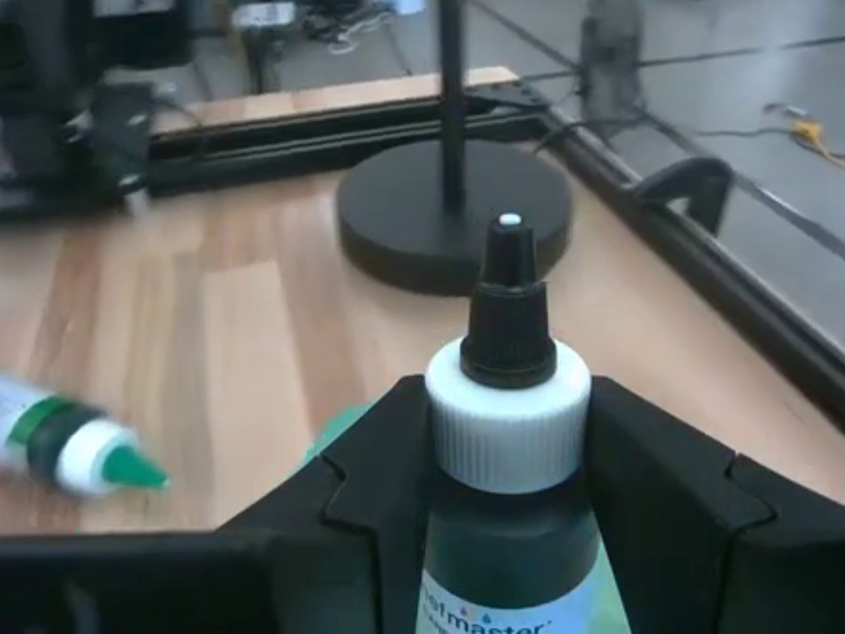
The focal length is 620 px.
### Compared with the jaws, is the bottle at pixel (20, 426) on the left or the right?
left

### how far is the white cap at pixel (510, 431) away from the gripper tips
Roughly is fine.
2 cm

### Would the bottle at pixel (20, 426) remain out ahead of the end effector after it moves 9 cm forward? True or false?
true

